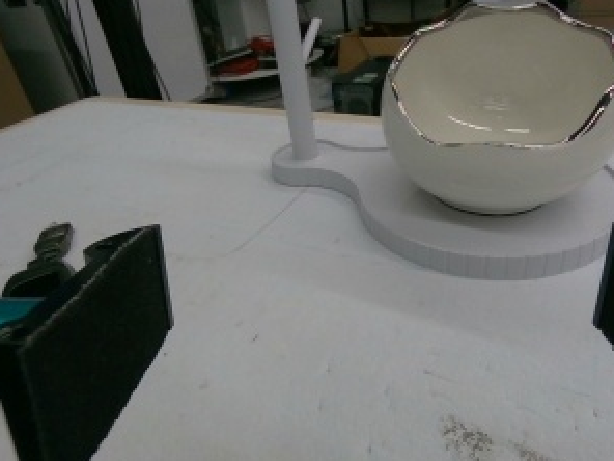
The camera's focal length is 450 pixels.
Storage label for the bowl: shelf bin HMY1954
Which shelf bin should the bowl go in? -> The bowl should go in shelf bin HMY1954.
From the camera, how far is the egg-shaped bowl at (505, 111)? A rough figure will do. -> 0.30 m
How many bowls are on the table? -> There is one bowl on the table.
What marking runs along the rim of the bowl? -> A shiny silver trim
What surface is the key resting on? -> It is resting on a white tabletop with some scuffs and dirt.
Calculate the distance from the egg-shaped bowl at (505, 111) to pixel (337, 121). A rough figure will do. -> 0.20 m
